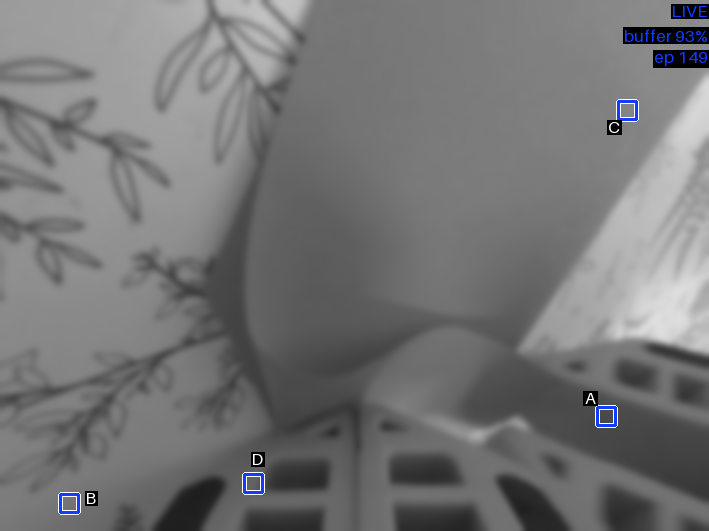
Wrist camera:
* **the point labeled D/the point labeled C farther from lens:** the point labeled C
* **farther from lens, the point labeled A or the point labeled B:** the point labeled A
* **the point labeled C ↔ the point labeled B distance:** 5.2 inches
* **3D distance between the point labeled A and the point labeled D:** 3.6 inches
